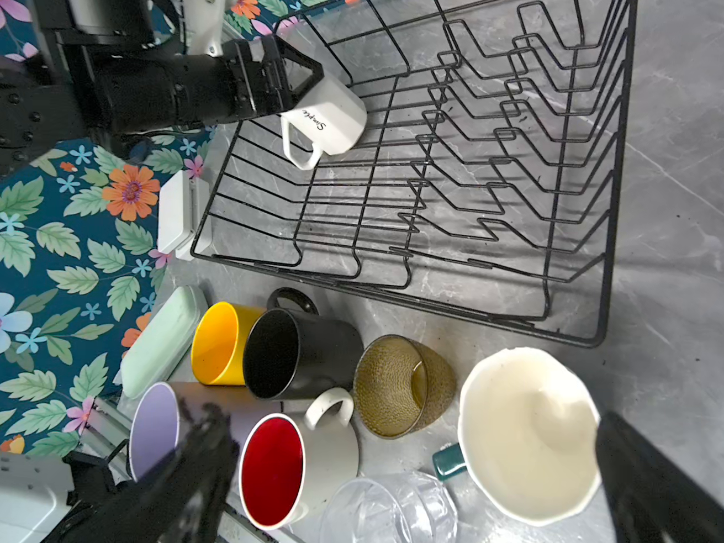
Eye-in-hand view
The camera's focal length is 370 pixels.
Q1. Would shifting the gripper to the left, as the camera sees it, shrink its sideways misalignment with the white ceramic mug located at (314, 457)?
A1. yes

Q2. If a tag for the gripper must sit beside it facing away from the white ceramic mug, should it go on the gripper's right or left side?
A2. right

